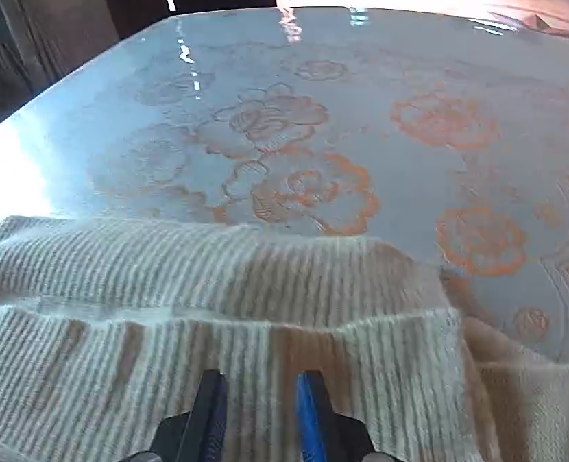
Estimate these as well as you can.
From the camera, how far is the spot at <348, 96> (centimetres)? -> approximately 36.9 cm
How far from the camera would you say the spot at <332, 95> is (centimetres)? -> approximately 37.5 cm
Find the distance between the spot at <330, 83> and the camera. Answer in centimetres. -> approximately 39.5 cm
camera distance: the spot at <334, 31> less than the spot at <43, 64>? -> yes
